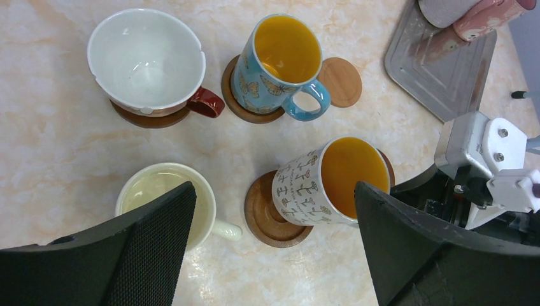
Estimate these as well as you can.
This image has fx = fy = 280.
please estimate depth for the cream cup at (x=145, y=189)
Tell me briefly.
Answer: Roughly 13.1 inches.
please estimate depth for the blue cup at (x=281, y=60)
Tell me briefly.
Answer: Roughly 14.2 inches.
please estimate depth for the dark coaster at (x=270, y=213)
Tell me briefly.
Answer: Roughly 15.2 inches.
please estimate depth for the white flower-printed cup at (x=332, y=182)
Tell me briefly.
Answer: Roughly 14.0 inches.
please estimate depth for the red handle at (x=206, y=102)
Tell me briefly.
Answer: Roughly 12.0 inches.
